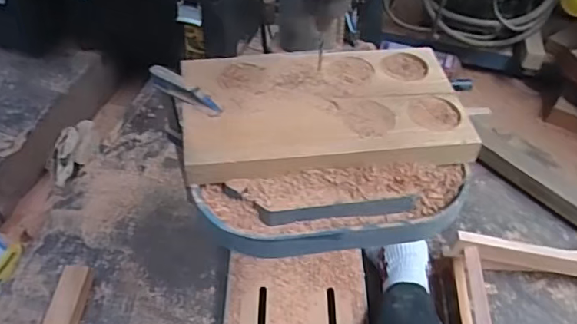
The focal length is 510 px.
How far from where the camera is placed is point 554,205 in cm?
105.0

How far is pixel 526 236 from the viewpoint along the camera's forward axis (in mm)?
1020

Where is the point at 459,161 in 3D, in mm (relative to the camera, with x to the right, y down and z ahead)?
(155, 0, 459)

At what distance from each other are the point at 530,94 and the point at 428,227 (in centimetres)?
114.4

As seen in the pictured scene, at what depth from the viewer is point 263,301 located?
836 millimetres

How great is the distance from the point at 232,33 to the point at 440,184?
85.2 cm

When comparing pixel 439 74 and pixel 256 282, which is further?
pixel 256 282

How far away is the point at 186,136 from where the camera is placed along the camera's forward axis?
0.440 metres

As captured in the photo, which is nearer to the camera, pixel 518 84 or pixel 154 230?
pixel 154 230

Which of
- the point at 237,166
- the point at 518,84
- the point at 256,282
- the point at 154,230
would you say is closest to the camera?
the point at 237,166

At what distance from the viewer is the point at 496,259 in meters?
0.893

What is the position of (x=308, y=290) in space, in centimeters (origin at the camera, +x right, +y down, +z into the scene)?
(3.4, 21.6, 85.0)

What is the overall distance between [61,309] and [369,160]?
0.638 metres

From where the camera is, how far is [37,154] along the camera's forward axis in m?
1.223

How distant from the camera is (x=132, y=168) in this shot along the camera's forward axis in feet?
3.668

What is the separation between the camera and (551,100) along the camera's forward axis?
1.327 meters

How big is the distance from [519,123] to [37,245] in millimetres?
1143

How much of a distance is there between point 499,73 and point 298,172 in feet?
3.887

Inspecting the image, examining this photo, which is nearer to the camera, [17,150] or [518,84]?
[17,150]

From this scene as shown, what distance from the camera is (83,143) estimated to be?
4.122 ft

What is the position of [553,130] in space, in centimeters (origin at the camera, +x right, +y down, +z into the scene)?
(66.6, -7.8, 127.3)

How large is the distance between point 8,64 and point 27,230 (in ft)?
1.649

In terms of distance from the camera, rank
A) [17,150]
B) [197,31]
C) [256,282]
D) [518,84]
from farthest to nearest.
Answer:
1. [518,84]
2. [197,31]
3. [17,150]
4. [256,282]
